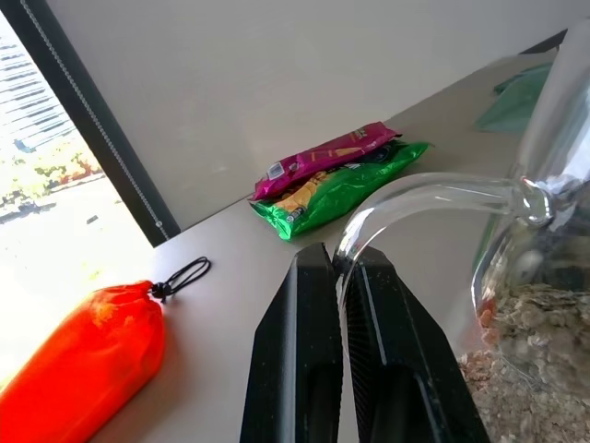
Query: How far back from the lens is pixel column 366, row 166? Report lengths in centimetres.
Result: Roughly 41.5 centimetres from the viewpoint.
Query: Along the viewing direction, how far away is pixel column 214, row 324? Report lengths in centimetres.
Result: About 31.0 centimetres.
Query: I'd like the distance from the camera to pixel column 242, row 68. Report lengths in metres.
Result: Estimated at 0.615 metres.
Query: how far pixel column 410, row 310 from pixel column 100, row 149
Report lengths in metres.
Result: approx 0.620 metres
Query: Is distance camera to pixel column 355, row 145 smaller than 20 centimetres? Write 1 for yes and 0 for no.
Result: 0
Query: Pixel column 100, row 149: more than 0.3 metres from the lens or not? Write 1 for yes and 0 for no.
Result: 1
